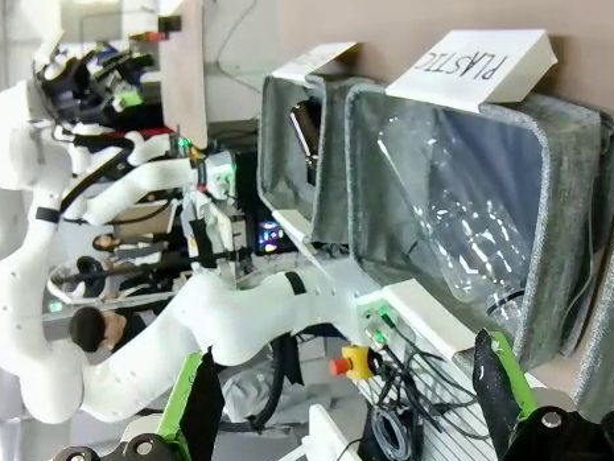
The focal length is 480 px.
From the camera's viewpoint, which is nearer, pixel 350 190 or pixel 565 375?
pixel 565 375

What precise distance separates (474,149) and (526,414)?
39.2 cm

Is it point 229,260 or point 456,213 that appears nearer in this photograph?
point 456,213

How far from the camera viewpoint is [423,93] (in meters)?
0.39

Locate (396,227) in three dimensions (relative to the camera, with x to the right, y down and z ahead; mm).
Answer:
(110, -3, 583)

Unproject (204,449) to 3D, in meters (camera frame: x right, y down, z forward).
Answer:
(-0.027, 0.057, 0.115)

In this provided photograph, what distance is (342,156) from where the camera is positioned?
600mm

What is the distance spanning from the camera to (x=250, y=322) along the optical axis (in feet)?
2.70

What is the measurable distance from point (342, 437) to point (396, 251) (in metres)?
0.64

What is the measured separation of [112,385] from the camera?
76.8 cm

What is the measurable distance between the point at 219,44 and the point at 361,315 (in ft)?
4.39

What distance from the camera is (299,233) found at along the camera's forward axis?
2.246ft

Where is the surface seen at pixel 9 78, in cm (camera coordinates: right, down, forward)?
(-338.8, -173.4, 456.5)

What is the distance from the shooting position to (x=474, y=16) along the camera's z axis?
436mm

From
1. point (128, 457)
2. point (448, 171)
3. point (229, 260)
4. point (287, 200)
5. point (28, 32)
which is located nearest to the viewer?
point (128, 457)

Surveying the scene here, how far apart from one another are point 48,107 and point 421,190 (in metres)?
0.59

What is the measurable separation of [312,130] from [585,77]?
47.8cm

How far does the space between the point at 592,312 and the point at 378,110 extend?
1.004ft

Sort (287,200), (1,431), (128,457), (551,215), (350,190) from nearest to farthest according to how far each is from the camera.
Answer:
(128,457) < (551,215) < (350,190) < (287,200) < (1,431)

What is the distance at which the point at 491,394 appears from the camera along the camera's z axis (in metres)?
0.12

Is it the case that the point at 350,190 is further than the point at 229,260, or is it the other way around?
the point at 229,260

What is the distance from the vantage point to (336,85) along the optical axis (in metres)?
0.57

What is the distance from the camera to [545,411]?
0.10 m
